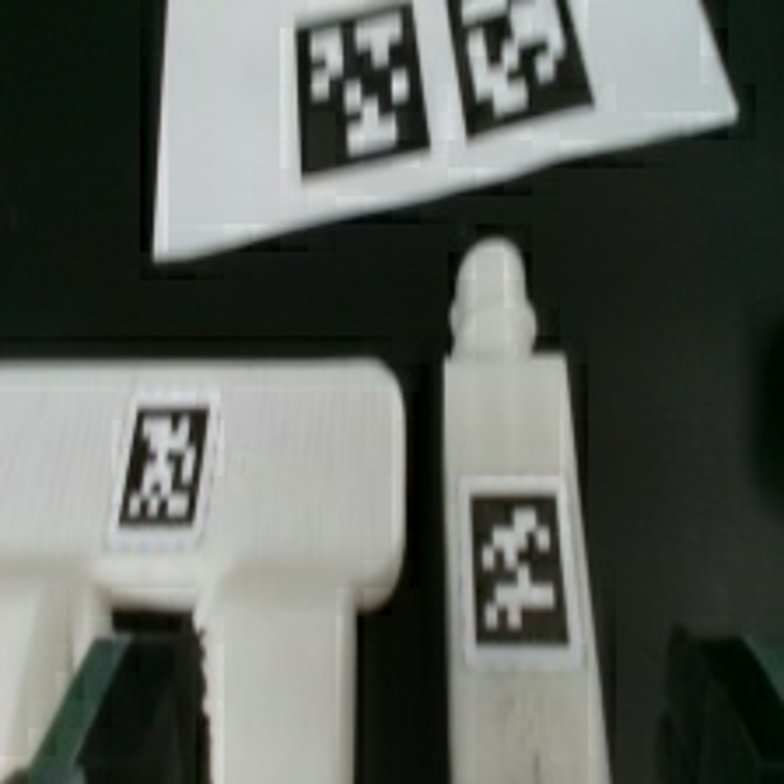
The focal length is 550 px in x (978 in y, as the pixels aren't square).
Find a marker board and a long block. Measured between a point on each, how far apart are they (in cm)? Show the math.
Marker board: at (421, 106), depth ≈ 20.7 cm
Long block: at (512, 491), depth ≈ 12.9 cm
Offset in the image plane ≈ 7.5 cm
Depth offset = 20.7 - 12.9 = 7.8 cm
Distance = √(offset in the image plane² + depth offset²) = √(7.5² + 7.8²) = 10.8 cm
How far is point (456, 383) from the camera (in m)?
0.14
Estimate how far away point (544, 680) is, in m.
0.12
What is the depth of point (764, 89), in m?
0.20
